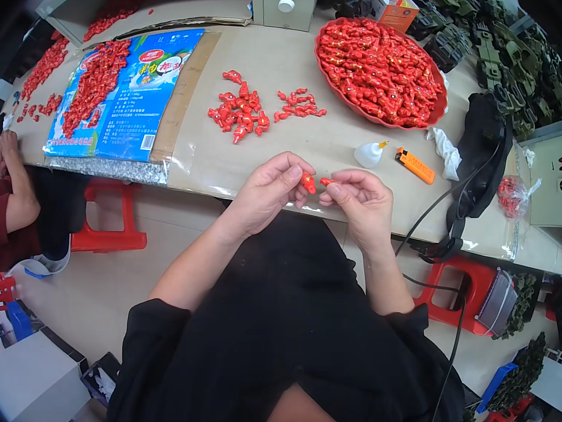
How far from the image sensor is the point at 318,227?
492 millimetres

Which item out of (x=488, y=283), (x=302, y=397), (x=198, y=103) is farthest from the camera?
(x=488, y=283)

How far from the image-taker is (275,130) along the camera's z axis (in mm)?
317

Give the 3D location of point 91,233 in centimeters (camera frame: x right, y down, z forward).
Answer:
(-78.8, 7.1, 67.6)

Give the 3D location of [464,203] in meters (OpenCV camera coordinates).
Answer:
(0.328, -0.020, 0.304)

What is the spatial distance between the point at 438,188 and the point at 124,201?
121.9 centimetres

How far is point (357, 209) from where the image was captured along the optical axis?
251 mm

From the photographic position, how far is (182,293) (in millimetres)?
279

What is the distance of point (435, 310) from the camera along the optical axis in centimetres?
83.3

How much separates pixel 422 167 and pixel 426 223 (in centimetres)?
9.4

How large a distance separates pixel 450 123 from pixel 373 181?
0.273 meters

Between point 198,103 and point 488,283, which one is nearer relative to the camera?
point 198,103

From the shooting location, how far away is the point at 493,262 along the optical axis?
2.038ft

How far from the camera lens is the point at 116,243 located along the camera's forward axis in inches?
34.04

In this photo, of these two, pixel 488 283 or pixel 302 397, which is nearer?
pixel 302 397

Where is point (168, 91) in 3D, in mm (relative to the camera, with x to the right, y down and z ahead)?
(-195, -210, 313)

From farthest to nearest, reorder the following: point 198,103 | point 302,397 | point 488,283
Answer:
1. point 488,283
2. point 198,103
3. point 302,397

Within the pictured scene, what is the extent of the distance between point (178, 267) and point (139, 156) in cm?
19.2

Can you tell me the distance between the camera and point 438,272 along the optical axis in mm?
935

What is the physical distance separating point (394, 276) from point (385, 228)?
0.296ft

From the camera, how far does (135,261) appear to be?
1167mm

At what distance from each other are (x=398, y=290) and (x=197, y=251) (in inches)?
11.65
